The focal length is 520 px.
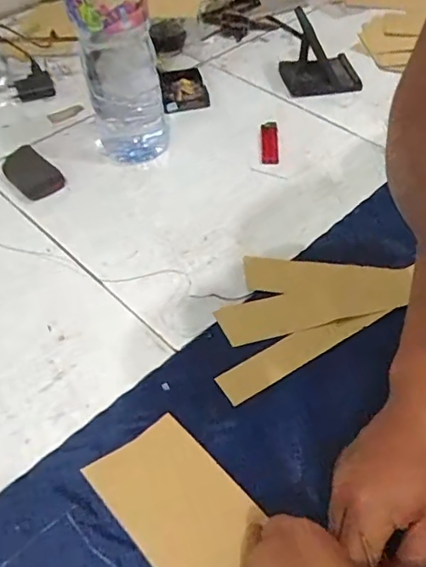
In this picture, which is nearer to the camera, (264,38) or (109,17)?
(109,17)

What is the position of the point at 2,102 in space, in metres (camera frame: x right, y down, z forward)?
(-0.321, -0.280, 0.812)

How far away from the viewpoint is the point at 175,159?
2.262 feet

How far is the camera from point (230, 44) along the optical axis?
90.4cm

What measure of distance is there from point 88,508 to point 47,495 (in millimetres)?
35

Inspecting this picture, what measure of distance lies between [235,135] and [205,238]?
21.2cm

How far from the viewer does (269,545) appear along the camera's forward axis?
0.280m

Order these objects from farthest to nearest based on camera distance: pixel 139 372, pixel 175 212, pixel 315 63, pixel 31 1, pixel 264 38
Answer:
pixel 31 1 → pixel 264 38 → pixel 315 63 → pixel 175 212 → pixel 139 372

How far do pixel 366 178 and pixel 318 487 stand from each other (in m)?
0.390

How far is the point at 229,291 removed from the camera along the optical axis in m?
0.531

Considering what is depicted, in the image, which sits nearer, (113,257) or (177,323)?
(177,323)

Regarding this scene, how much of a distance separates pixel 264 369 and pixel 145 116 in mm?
387

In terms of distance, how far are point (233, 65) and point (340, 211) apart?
387mm

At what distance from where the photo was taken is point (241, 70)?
0.841 metres

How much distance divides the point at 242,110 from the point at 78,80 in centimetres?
28.0

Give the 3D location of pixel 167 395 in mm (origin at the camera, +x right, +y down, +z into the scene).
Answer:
(-38, 97, 462)

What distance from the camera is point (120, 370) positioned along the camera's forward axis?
1.577ft

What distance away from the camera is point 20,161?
26.60 inches

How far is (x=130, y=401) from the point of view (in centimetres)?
46.3

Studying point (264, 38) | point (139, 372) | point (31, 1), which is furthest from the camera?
point (31, 1)

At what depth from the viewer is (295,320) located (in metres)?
0.508

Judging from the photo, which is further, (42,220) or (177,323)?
(42,220)

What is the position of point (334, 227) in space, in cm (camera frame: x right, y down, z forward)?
(13.9, -6.4, 58.7)
